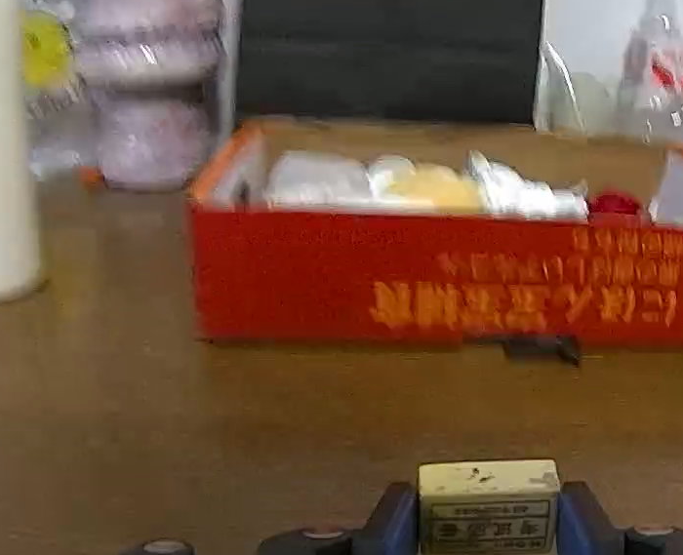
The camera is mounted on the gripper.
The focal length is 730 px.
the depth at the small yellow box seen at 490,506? 13.1cm
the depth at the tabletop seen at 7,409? 30.4cm
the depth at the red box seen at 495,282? 33.8cm
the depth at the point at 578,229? 32.5cm
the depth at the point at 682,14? 61.0cm
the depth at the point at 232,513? 24.3cm
